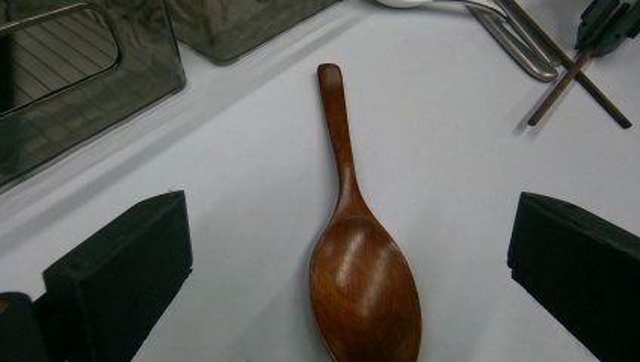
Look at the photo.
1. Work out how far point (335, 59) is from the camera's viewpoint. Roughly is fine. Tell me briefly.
Maybe 233 millimeters.
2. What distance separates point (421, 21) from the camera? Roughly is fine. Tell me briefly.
About 274 millimeters.
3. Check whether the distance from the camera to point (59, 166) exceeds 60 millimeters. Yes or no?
yes
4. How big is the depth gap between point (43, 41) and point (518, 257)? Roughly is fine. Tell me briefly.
by 134 millimeters
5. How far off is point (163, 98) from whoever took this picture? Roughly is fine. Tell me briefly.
194 millimeters.
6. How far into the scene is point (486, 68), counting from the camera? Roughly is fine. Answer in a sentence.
The depth is 241 millimeters.
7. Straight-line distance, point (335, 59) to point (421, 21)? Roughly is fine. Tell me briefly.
Roughly 97 millimeters.
